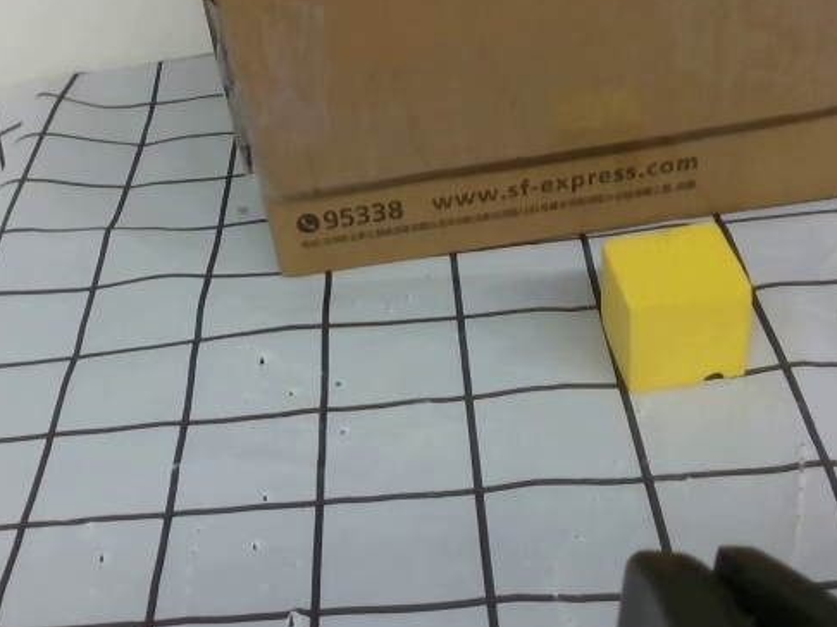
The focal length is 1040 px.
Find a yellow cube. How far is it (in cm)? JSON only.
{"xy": [674, 304], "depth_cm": 30.3}
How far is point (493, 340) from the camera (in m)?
0.355
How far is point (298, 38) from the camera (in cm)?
33.2
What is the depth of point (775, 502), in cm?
28.5
